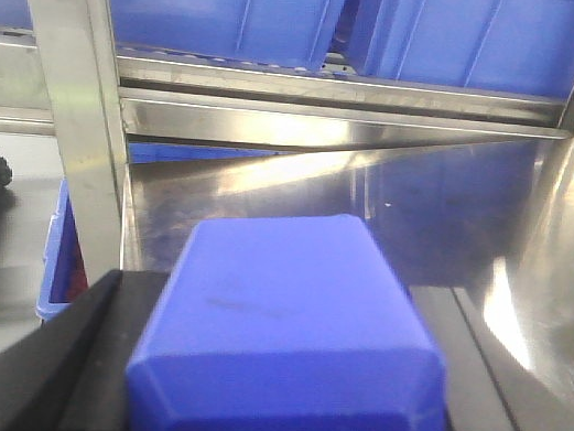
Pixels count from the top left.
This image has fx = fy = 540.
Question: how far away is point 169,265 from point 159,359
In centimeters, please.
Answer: Approximately 39.8 centimeters.

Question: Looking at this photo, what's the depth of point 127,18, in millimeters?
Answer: Roughly 587 millimeters.

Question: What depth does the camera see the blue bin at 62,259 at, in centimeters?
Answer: Roughly 93.0 centimeters from the viewpoint.

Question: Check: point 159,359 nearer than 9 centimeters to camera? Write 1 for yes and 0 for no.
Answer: 1

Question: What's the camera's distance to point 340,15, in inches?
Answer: Roughly 27.4 inches from the viewpoint.

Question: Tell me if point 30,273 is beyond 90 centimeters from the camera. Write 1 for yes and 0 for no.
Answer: 1

